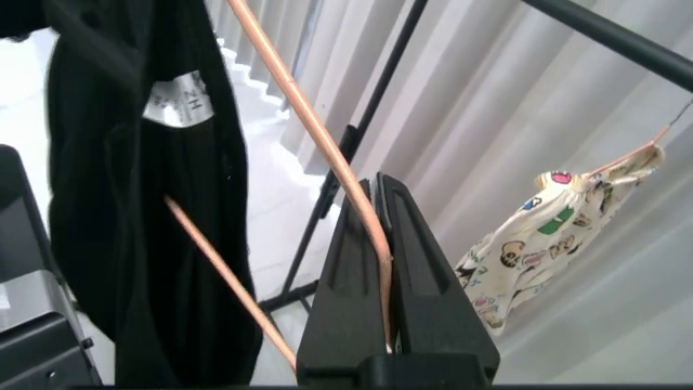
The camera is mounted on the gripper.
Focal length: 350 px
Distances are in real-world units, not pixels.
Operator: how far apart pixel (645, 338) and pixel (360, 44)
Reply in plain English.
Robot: Close to 1227 millimetres.
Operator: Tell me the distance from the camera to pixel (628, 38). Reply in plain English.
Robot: Pixel (628, 38) sits about 367 millimetres away.
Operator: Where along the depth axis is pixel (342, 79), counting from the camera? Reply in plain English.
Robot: Depth: 1416 millimetres.
